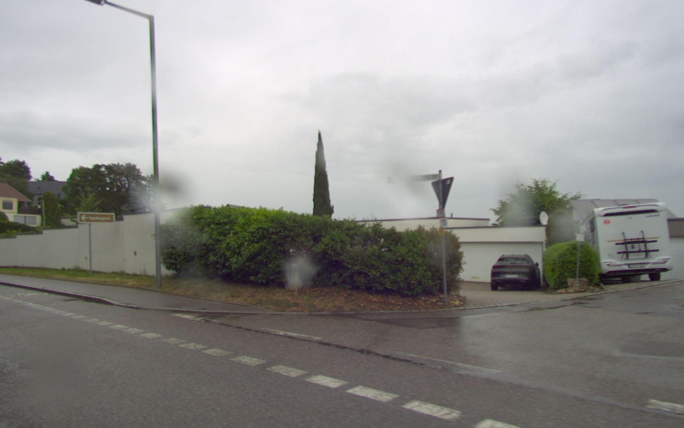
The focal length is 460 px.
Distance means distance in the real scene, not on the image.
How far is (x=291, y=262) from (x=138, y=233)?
10.5m

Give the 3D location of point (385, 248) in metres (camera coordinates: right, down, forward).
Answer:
(1.03, 0.79, 10.80)

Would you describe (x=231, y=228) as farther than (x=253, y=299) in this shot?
Yes

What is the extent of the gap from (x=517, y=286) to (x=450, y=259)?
8768mm

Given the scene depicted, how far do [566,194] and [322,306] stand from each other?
2520 cm

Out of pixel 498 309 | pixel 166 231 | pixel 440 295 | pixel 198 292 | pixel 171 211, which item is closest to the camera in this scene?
pixel 498 309

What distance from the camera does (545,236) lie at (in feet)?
71.7

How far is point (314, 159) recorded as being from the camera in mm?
31308

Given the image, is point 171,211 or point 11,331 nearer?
point 11,331

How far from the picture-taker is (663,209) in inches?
641

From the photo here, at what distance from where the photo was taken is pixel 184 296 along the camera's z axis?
12.5 m

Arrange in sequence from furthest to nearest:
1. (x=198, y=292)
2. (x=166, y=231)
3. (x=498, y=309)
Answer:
1. (x=166, y=231)
2. (x=198, y=292)
3. (x=498, y=309)

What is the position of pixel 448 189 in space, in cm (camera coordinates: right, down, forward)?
(243, -53, 1048)

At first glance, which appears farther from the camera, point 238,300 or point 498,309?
point 238,300

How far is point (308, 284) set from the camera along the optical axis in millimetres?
11509

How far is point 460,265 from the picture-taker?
457 inches

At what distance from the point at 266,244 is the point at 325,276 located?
1715 millimetres

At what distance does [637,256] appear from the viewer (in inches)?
643

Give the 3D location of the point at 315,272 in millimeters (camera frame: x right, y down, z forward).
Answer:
(-663, 1428, 11414)

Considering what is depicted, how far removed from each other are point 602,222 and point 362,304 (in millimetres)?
11546

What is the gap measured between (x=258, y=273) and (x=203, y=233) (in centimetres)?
265

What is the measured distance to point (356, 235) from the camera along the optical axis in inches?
446

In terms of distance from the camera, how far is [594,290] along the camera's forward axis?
42.8ft
